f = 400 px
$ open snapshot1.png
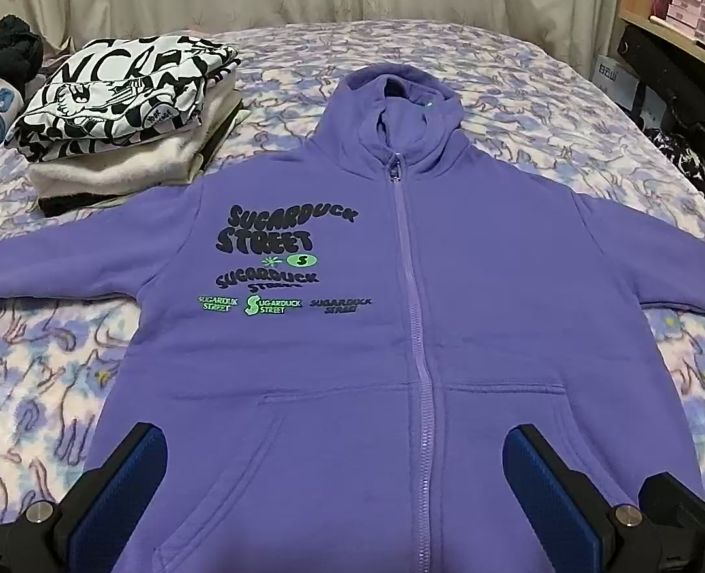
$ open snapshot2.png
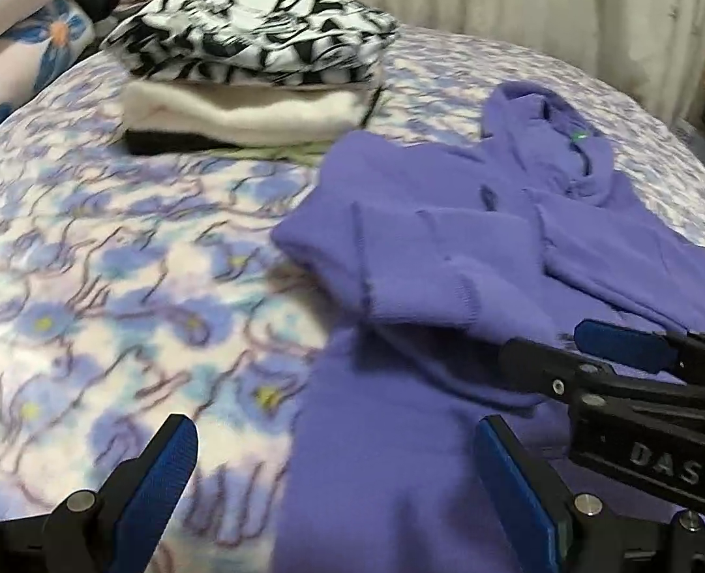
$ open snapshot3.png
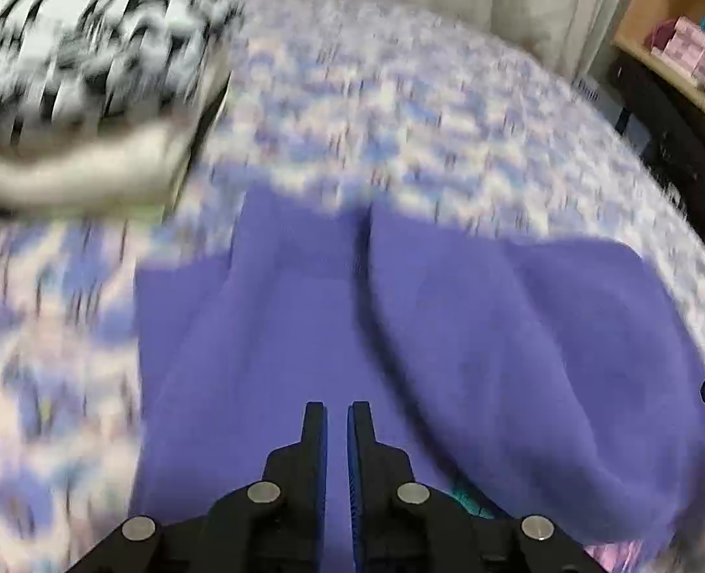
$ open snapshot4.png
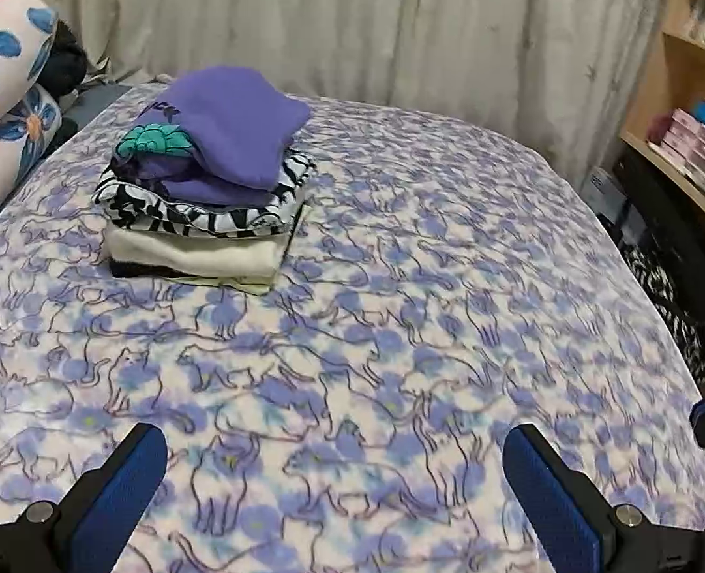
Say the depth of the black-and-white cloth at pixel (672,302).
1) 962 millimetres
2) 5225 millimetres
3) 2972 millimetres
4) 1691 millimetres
1
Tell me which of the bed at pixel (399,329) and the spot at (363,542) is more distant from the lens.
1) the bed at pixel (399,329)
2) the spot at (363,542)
1
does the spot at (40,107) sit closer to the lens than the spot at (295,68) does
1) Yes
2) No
1
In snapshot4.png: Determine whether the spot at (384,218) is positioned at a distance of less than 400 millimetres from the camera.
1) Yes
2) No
2
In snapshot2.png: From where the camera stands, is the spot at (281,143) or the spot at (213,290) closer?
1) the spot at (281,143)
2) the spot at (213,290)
2
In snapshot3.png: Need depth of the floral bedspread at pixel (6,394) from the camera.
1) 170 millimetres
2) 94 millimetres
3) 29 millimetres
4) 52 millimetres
1
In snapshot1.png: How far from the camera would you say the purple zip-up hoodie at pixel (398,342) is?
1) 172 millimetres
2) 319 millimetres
2
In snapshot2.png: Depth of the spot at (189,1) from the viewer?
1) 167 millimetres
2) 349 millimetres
2
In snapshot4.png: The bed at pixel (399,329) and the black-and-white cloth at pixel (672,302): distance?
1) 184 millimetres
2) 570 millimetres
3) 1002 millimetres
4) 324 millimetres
3
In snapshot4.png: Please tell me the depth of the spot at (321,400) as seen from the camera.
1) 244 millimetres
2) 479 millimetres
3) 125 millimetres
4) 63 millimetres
2
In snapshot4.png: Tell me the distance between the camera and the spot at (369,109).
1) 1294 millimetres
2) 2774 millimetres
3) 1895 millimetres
1
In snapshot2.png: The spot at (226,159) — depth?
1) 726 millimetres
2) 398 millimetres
2
